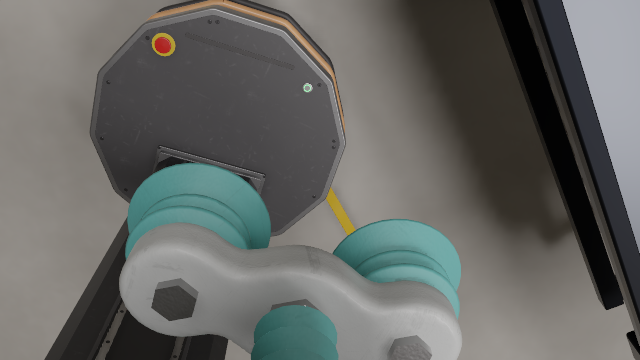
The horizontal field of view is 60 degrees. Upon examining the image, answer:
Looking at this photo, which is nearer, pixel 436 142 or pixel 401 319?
pixel 401 319

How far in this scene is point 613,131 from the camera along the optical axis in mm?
562

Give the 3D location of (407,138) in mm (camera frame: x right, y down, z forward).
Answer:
(238, -113, 1512)

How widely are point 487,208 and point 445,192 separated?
0.14m

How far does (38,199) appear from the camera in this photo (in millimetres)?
1587

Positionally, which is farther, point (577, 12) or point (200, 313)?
point (577, 12)

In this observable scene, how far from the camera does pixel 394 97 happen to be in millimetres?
1458

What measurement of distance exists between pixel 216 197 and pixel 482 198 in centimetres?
155.8

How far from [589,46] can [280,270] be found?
51.2 cm

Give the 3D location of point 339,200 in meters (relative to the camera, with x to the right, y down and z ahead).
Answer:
(0.056, 0.059, 1.598)

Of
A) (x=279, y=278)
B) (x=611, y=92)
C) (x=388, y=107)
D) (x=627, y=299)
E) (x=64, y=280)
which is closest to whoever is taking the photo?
(x=279, y=278)

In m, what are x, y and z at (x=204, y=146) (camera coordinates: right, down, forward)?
(-0.257, -0.075, 1.240)

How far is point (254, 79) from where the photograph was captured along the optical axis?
117.1 cm

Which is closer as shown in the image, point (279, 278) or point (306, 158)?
point (279, 278)

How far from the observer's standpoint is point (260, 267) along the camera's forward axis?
0.11 m

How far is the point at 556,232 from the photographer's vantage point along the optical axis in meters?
1.65

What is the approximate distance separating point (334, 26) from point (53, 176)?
0.88m

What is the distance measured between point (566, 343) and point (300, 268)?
78.93 inches

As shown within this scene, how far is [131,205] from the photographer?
0.12 metres

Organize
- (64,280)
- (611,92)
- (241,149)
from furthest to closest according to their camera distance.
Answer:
(64,280) → (241,149) → (611,92)

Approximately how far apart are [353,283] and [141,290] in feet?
0.13

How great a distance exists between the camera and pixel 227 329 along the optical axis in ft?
0.36

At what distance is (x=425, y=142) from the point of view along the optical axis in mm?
1518
